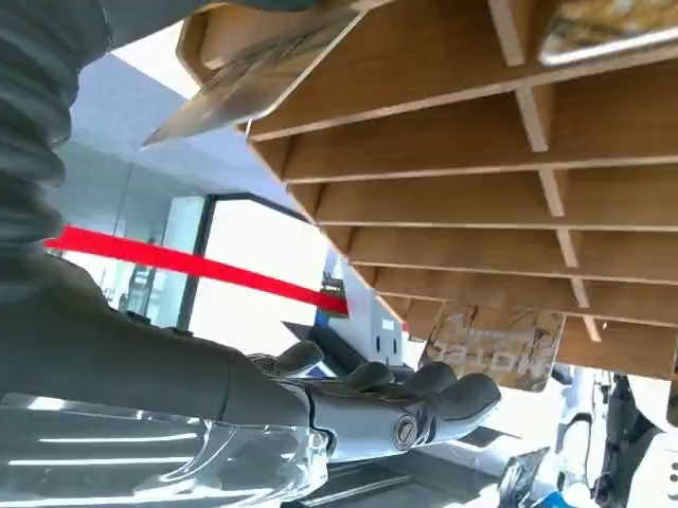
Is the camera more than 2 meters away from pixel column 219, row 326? yep
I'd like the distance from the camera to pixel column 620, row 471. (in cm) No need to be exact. about 166 centimeters
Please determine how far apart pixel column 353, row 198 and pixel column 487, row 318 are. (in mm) about 75 millimeters
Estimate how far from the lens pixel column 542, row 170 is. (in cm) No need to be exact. about 13 centimeters
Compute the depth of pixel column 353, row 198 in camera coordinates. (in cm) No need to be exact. about 19 centimeters
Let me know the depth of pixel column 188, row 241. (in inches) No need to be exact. about 137 inches
